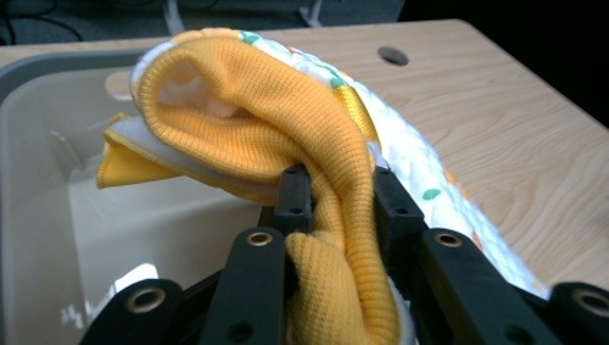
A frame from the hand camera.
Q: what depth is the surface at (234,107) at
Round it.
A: about 11 cm
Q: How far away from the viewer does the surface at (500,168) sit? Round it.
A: about 36 cm
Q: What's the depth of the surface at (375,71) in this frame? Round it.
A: about 42 cm
